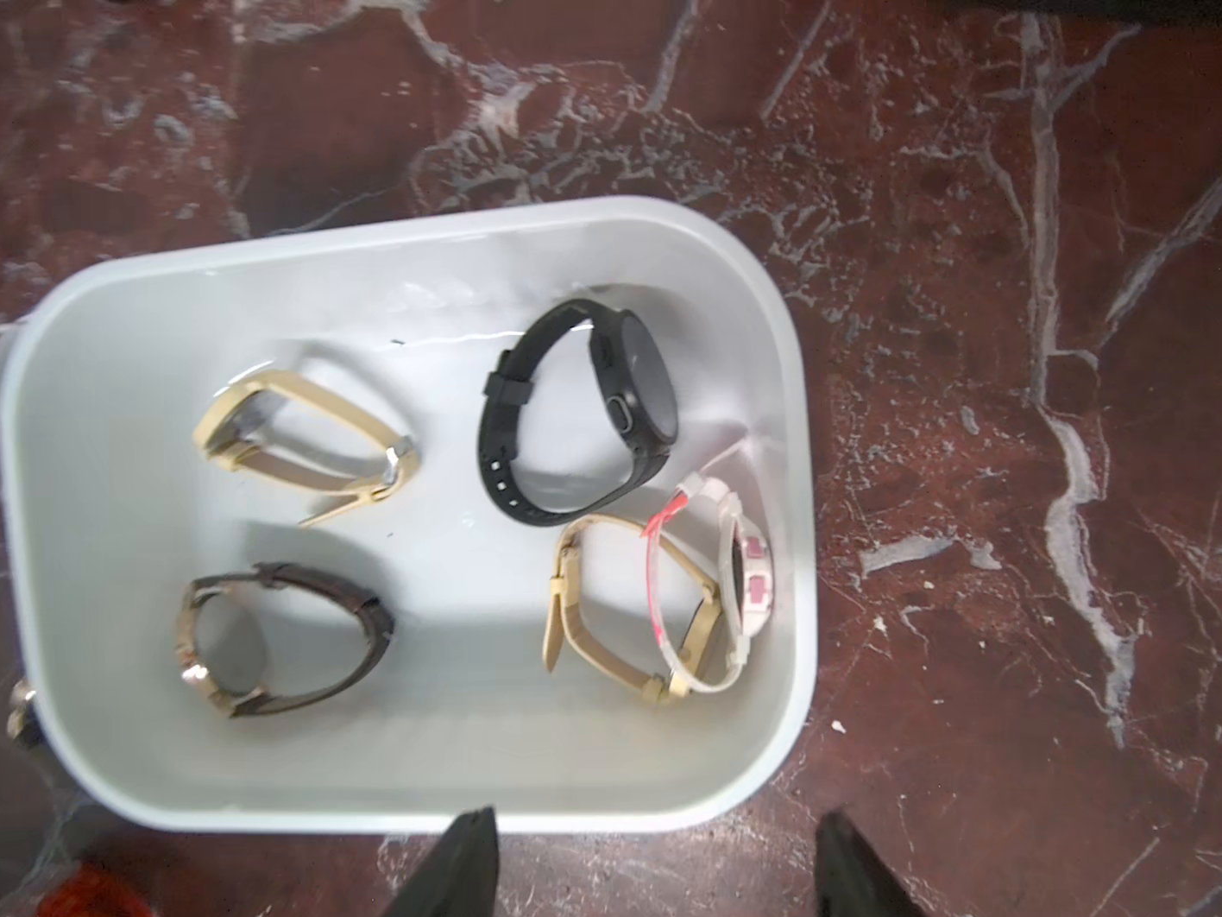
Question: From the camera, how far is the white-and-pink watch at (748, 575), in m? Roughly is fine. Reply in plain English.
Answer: Looking through the camera, the white-and-pink watch at (748, 575) is about 0.18 meters away.

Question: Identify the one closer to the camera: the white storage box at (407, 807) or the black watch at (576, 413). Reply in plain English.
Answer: Of the white storage box at (407, 807) and the black watch at (576, 413), the lower depth value goes to the white storage box.

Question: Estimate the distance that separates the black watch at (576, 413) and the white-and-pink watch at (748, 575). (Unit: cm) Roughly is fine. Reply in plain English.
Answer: The direct distance between the black watch at (576, 413) and the white-and-pink watch at (748, 575) works out to 9 centimeters.

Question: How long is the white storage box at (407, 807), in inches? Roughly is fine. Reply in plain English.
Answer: The estimate for the length of the white storage box at (407, 807) is 10 inches.

